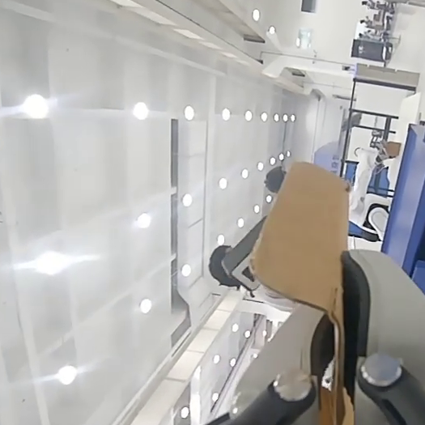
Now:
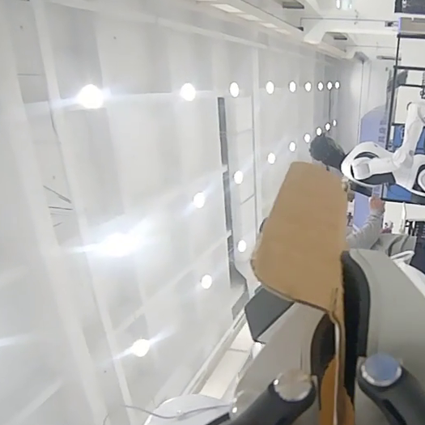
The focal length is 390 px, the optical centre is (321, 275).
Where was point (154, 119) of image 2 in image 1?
[103, 135]
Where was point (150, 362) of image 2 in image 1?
[76, 390]
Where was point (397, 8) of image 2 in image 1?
[354, 53]
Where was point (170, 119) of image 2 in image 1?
[120, 137]
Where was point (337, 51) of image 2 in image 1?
[295, 86]
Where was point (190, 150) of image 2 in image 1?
[139, 170]
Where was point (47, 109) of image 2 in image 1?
out of view
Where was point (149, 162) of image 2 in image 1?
[94, 178]
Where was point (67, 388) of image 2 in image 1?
out of view
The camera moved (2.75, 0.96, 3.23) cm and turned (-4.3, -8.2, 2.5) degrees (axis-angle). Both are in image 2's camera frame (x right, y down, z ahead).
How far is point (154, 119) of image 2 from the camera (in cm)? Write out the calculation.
In image 1: (103, 135)
Lens distortion: too large to triangulate
Depth by eye: about 500.5 cm
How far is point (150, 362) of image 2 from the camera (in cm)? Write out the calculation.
In image 1: (76, 390)
Lens distortion: too large to triangulate
Depth by eye: about 508.6 cm
